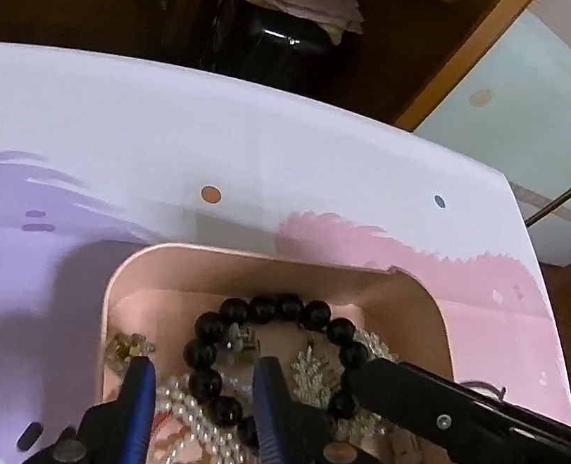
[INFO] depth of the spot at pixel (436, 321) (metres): 0.223
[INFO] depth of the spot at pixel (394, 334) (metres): 0.245
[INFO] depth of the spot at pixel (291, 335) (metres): 0.228
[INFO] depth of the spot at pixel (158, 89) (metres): 0.276
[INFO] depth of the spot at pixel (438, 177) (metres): 0.382
